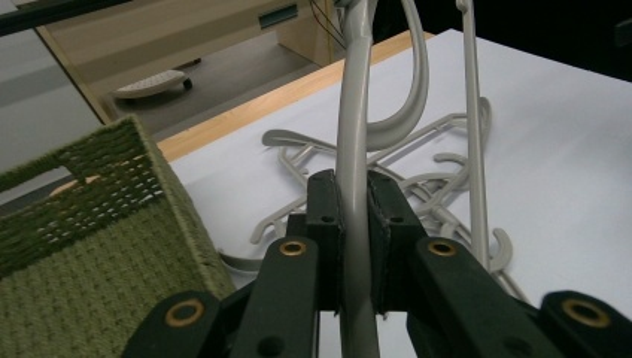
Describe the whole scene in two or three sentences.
A dark gripper is holding a grey plastic hanger above a table with a white covering. More grey hangers lie in a pile on the table behind it, and a woven green basket stands on the left. In the background are a floor and some office-like furniture.
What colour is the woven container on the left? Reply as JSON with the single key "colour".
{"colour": "green"}
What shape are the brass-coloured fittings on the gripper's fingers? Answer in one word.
Round
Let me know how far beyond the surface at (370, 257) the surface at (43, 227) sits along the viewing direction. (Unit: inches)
10.5 inches.
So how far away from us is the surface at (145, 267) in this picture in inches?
13.5 inches.
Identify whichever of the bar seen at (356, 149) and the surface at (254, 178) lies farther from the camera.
The surface at (254, 178).
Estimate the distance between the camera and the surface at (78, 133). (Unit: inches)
50.5 inches.
